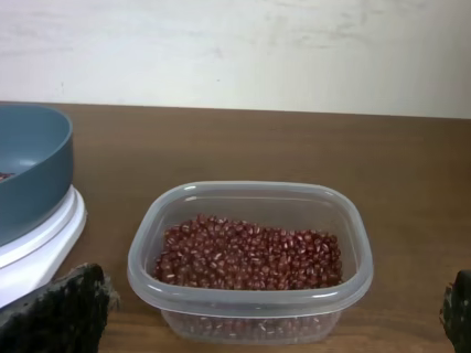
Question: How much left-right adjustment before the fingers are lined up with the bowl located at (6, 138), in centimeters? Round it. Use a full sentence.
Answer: With respect to the gripper tips, the lateral displacement of the bowl located at (6, 138) is 28 cm left.

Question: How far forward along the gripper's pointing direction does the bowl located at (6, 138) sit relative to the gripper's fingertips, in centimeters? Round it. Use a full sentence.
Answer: Measured along the approach axis, the fingertips are short of the bowl located at (6, 138) by 25 cm.

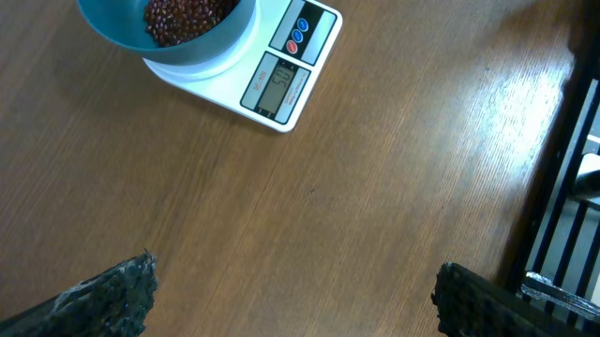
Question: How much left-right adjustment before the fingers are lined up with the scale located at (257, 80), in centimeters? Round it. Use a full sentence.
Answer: With respect to the gripper tips, the lateral displacement of the scale located at (257, 80) is 5 cm left.

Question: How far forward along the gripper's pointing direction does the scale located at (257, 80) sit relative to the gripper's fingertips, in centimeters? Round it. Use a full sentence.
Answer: Measured along the approach axis, the fingertips are short of the scale located at (257, 80) by 27 cm.

